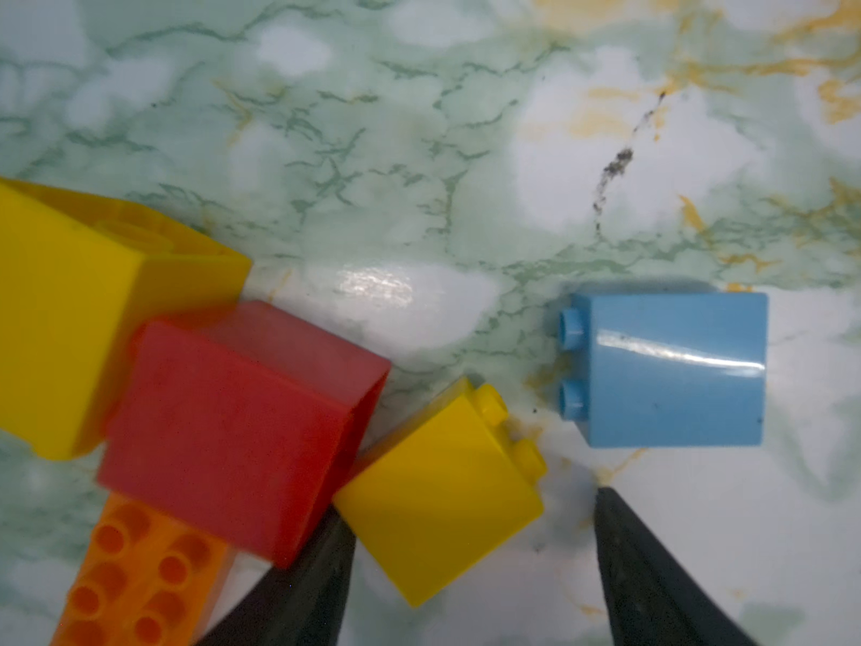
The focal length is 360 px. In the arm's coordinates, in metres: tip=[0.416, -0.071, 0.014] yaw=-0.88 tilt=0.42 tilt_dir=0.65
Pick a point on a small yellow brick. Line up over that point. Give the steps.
Small yellow brick: pixel (437, 496)
Going straight down, the gripper lands at: (467, 508)
Gap right in the image ~ -0.006 m
Gap up in the image ~ 0.013 m
Image right, in the arm's axes = (cos(yaw), sin(yaw)) = (cos(-0.88), sin(-0.88)) = (0.637, -0.771)
Image up, in the arm's axes = (-sin(yaw), cos(yaw)) = (0.771, 0.637)
Move = gap right * image right + gap up * image up = -0.006 * (0.637, -0.771) + 0.013 * (0.771, 0.637) = (0.006, 0.013) m
Goal = tip + move = (0.416, -0.071) + (0.006, 0.013) = (0.422, -0.058) m
Distance to move = sqrt(0.006**2 + 0.013**2) = 0.014 m
Lined up before the move (within 0.02 m)? 0.014 < 0.02, so yes
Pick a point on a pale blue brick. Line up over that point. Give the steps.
Pale blue brick: pixel (671, 369)
Going straight down, the gripper lands at: (467, 508)
Gap right in the image ~ 0.044 m
Gap up in the image ~ 0.038 m
Image right, in the arm's axes = (cos(yaw), sin(yaw)) = (cos(-0.88), sin(-0.88)) = (0.637, -0.771)
Image up, in the arm's axes = (-sin(yaw), cos(yaw)) = (0.771, 0.637)
Move = gap right * image right + gap up * image up = 0.044 * (0.637, -0.771) + 0.038 * (0.771, 0.637) = (0.057, -0.010) m
Goal = tip + move = (0.416, -0.071) + (0.057, -0.010) = (0.473, -0.081) m
Distance to move = sqrt(0.057**2 + (-0.010)**2) = 0.058 m
Lined up before the move (within 0.02 m)? 0.058 >= 0.02, so no
